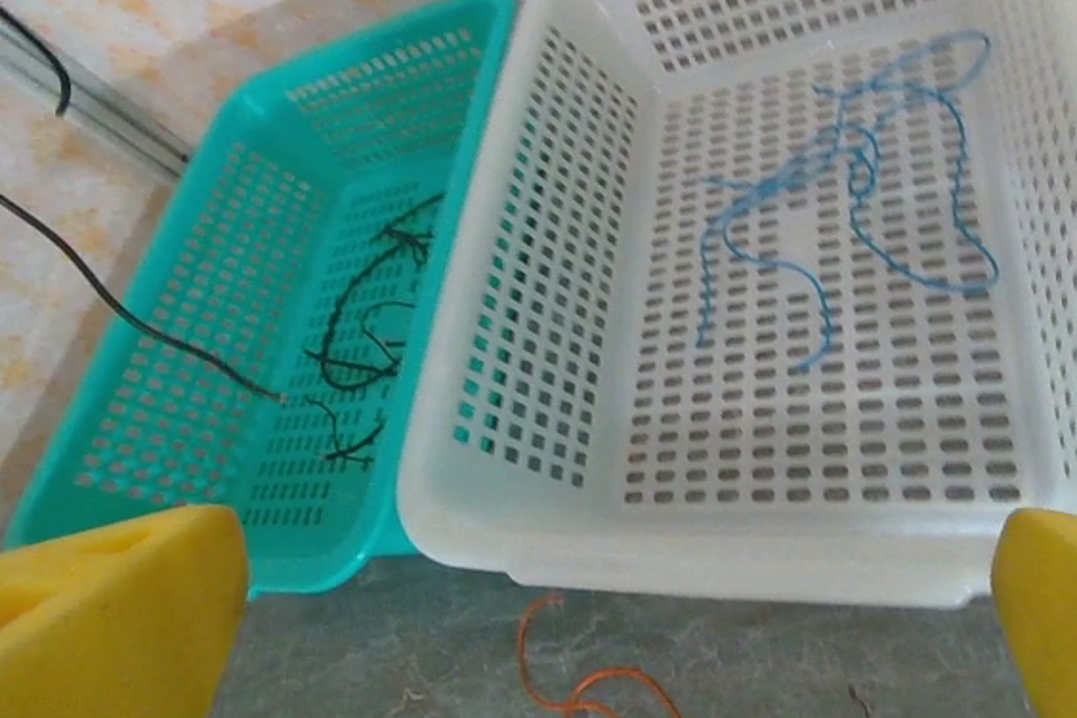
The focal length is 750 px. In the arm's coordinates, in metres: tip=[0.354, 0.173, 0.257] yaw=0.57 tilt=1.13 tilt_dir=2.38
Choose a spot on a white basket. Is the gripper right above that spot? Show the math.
White basket: pixel (587, 449)
Where the gripper would land: (924, 704)
Error right in the image ≈ -0.127 m
Error up in the image ≈ 0.111 m
Image right, in the arm's axes = (cos(yaw), sin(yaw)) = (cos(0.57), sin(0.57)) = (0.842, 0.540)
Image up, in the arm's axes = (-sin(yaw), cos(yaw)) = (-0.540, 0.842)
Move = error right × image right + error up × image up = -0.127 × (0.842, 0.540) + 0.111 × (-0.540, 0.842) = (-0.167, 0.025) m
Goal = tip + move = (0.354, 0.173) + (-0.167, 0.025) = (0.187, 0.198) m
Length of the move = √((-0.167)² + 0.025²) = 0.169 m
Lined up (within 0.02 m)? 0.169 ≥ 0.02, so no
